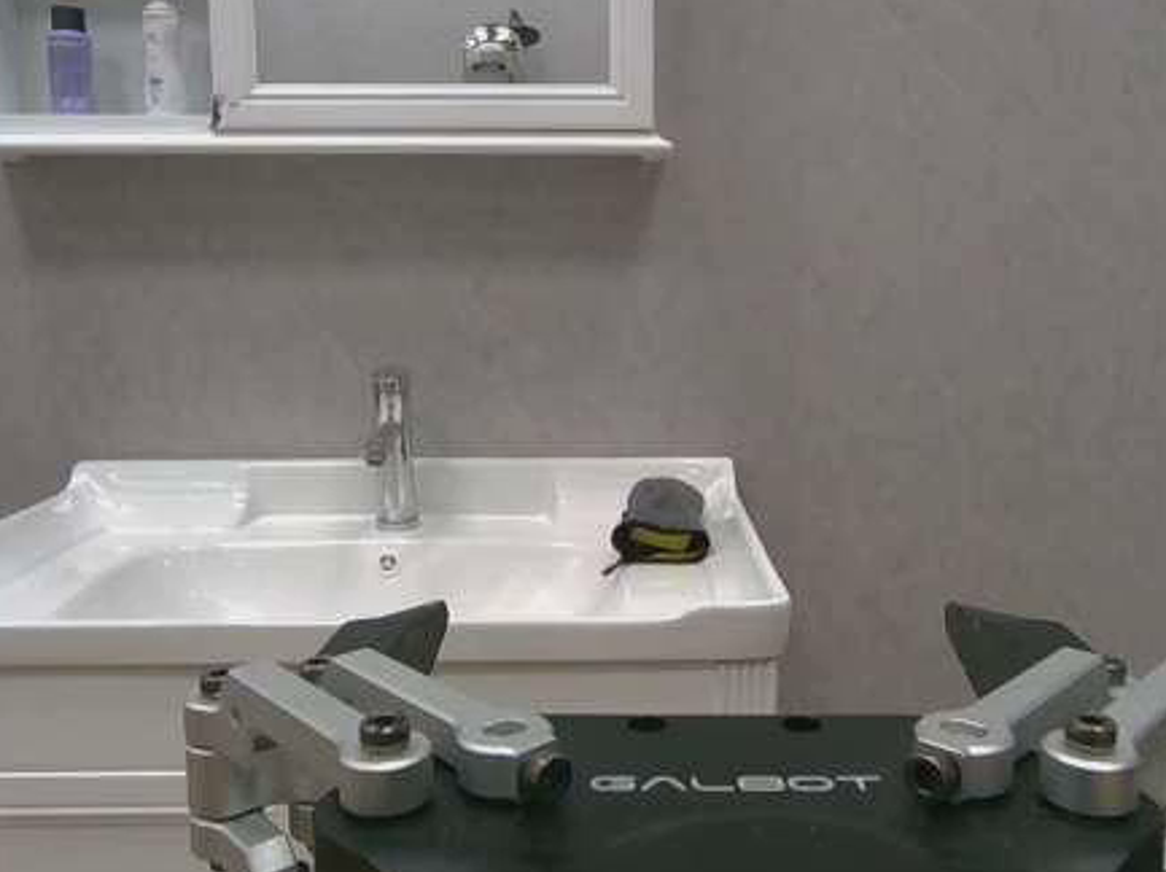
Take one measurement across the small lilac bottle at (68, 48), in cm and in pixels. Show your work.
Physical size ≈ 11.8 cm
Endpoints: (66, 5), (72, 113)
Size in the image = √((72 − 66)² + (113 − 5)²) = 108 px
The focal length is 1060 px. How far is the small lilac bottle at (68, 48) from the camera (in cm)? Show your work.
Depth = focal length × physical size ÷ size in the image = 1060 × 11.8 ÷ 108 = 115.8 cm
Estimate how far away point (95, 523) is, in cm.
122.8
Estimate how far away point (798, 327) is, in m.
1.30
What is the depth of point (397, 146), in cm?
114.4
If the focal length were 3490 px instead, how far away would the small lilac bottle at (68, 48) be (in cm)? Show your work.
Depth = focal length × physical size ÷ size in the image = 3490 × 11.8 ÷ 108 = 381.3 cm
